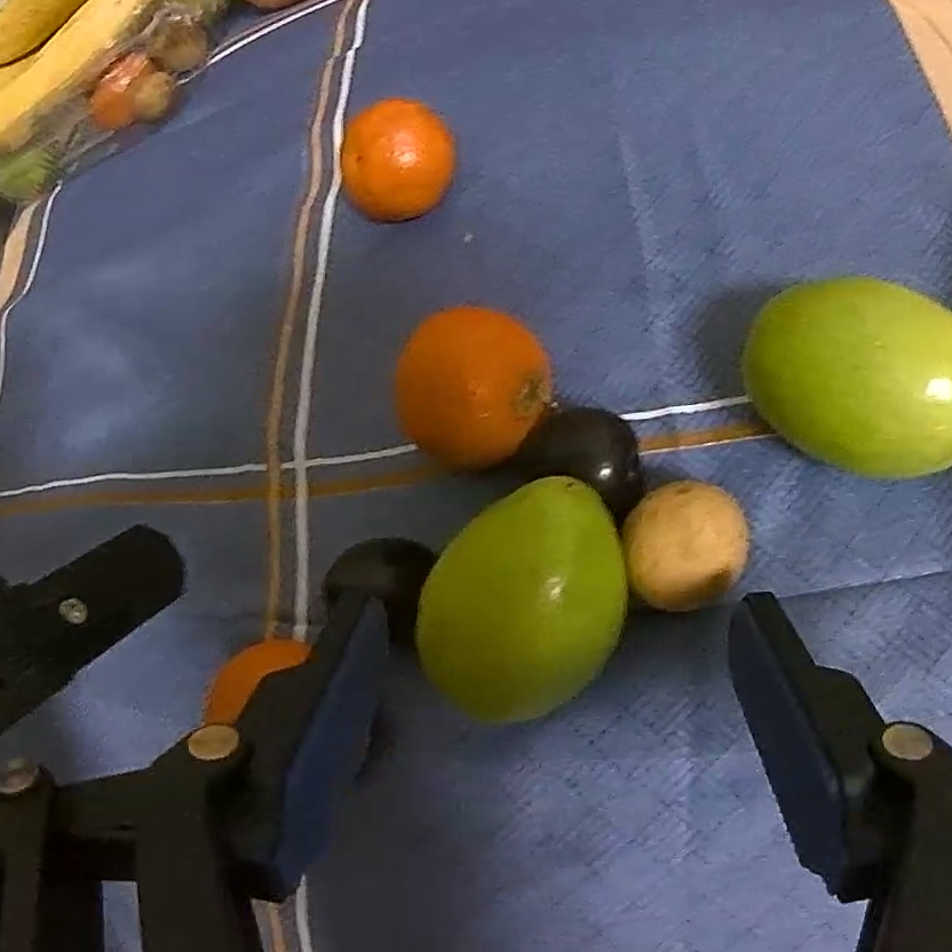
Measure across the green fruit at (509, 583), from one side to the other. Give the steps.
Real size ≈ 3.6 cm
Edge pixels: (459, 533), (599, 672)
Size in the image = √((599 - 459)² + (672 - 533)²) = 197 px
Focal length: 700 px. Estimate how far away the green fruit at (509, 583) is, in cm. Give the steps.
Distance = focal length × real size / size in the image = 700 × 3.6 / 197 = 12.8 cm
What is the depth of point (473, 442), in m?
0.149
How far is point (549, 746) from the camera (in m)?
0.141
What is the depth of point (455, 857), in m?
0.137
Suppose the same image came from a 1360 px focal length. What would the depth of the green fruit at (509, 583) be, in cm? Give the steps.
Distance = focal length × real size / size in the image = 1360 × 3.6 / 197 = 24.9 cm
